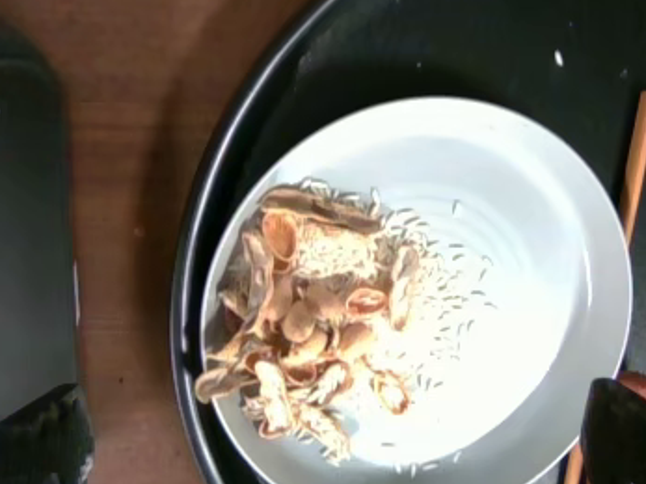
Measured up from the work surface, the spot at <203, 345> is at 22 millimetres.
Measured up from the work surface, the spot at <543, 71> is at 0 millimetres.
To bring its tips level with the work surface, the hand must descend 165 millimetres.
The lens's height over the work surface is 252 millimetres.
